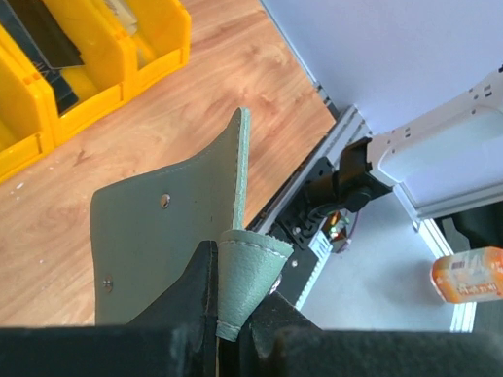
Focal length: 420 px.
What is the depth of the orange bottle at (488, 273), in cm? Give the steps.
Real size: about 10.5 cm
Endpoints: (485, 247), (492, 299)
Size in the image = sqrt((492 - 485)^2 + (299 - 247)^2) = 52 px
Distance = focal length * real size / size in the image = 420 * 10.5 / 52 = 84.8 cm
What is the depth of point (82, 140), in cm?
47.4
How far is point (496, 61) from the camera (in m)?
0.741
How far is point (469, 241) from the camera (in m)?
2.388
